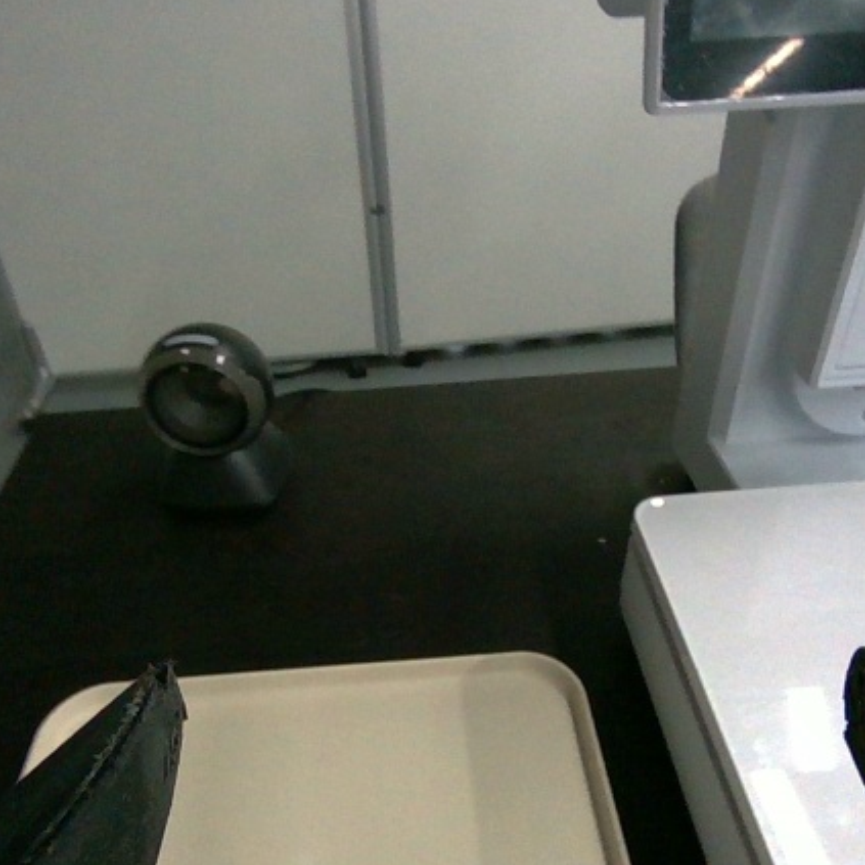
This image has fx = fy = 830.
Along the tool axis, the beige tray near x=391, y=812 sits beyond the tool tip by 20cm.
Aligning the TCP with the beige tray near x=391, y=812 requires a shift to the left.
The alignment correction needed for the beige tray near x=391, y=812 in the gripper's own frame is 3cm left and 28cm down.
